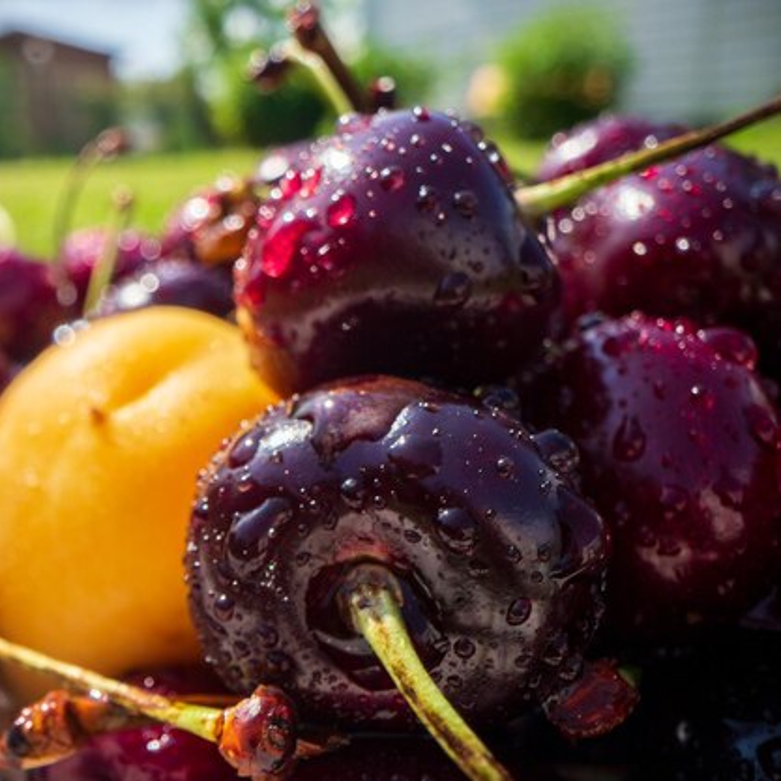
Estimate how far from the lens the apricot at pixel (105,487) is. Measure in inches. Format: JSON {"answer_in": 5.1}
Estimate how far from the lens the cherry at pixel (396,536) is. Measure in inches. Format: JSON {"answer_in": 3.9}
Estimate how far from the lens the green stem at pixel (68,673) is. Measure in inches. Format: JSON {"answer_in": 4.5}
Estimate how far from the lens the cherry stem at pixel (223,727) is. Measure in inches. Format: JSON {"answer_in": 3.9}
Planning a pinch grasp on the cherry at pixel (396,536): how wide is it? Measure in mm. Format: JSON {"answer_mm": 25}
